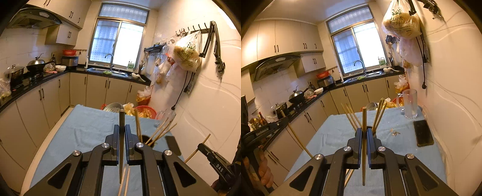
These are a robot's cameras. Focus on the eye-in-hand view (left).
<question>How far away does the point at 113,84 sit from the point where this was shot?
[A] 0.92 m
[B] 0.55 m
[C] 0.33 m
[D] 1.52 m</question>
<answer>[D]</answer>
<question>How far does the basket located at 148,111 lie from the point of view of this shot?
[A] 0.65 m
[B] 1.06 m</question>
<answer>[B]</answer>
<question>Which is further off, the point at 146,109 or the point at 64,95?
[A] the point at 146,109
[B] the point at 64,95</question>
<answer>[B]</answer>
<question>Please give distance of the basket located at 148,111 from the point at 116,107.
[A] 0.62 m
[B] 0.38 m</question>
<answer>[B]</answer>
<question>distance from camera to the point at 48,129?
[A] 0.47 m
[B] 1.01 m
[C] 1.47 m
[D] 0.69 m</question>
<answer>[B]</answer>
<question>How far is it from the point at 106,88 over to the point at 113,84?
[A] 0.09 m
[B] 0.37 m
[C] 0.23 m
[D] 0.14 m</question>
<answer>[D]</answer>
